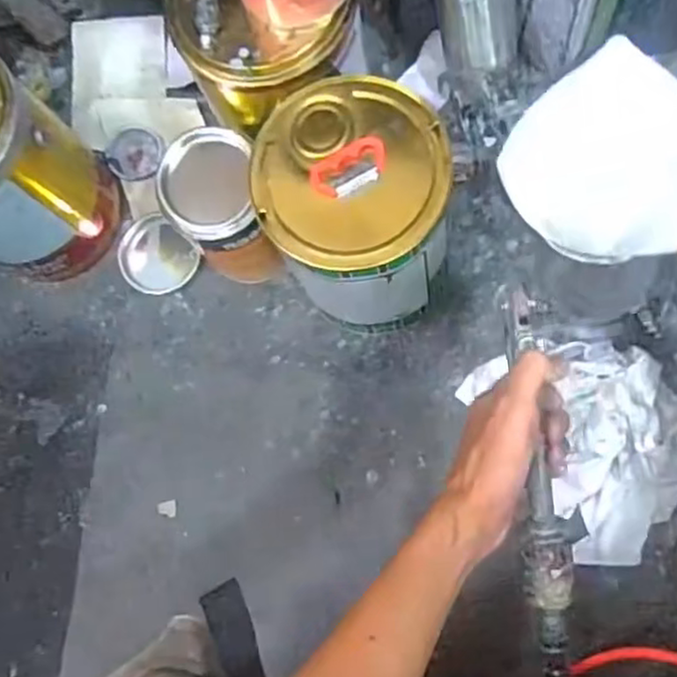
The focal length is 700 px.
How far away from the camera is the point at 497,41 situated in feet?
2.315

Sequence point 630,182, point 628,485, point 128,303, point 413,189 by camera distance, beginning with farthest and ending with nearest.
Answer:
1. point 128,303
2. point 628,485
3. point 413,189
4. point 630,182

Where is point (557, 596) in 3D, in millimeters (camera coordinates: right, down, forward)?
(154, 182, 466)

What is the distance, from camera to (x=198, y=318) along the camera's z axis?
2.561 ft

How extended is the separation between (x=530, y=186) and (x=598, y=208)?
1.50 inches

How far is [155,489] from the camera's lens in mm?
733

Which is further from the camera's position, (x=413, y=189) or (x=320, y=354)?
(x=320, y=354)

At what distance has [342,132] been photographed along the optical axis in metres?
0.582

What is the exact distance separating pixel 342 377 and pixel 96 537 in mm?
306

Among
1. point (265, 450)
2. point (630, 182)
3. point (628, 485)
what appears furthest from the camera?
point (265, 450)

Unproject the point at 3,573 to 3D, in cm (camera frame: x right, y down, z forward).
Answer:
(-35.4, 25.3, 74.5)

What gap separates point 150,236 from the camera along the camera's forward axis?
0.809 meters

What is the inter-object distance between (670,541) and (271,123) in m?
0.527

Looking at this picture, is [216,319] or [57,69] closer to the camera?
[216,319]

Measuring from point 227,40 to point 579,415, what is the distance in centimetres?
43.7

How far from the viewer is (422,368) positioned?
72.2 centimetres

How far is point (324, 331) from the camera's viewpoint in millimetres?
748

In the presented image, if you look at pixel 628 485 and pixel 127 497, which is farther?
pixel 127 497

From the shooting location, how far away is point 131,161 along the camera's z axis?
821 mm

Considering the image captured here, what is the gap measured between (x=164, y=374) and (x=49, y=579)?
0.798ft

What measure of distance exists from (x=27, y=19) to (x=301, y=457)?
1.854 ft

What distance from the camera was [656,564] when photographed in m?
0.638

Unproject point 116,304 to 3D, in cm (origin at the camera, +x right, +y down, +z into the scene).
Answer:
(-24.4, -3.3, 80.0)
